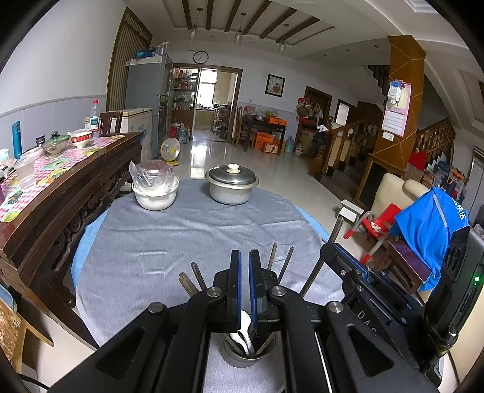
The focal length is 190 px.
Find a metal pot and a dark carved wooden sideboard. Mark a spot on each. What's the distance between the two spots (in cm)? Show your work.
Metal pot: at (232, 182), depth ≈ 70.1 cm
Dark carved wooden sideboard: at (84, 186), depth ≈ 43.5 cm
Difference across the image ≈ 47.0 cm
Depth difference = 70.1 − 43.5 = 26.6 cm
Total distance = √(difference across the image² + depth difference²) = √(47.0² + 26.6²) = 54.0 cm
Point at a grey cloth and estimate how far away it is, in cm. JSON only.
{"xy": [140, 251], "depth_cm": 45.5}
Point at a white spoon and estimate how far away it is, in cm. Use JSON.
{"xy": [246, 321], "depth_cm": 24.6}
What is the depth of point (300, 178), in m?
3.083
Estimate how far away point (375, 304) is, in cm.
8.7
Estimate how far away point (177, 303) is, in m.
0.352
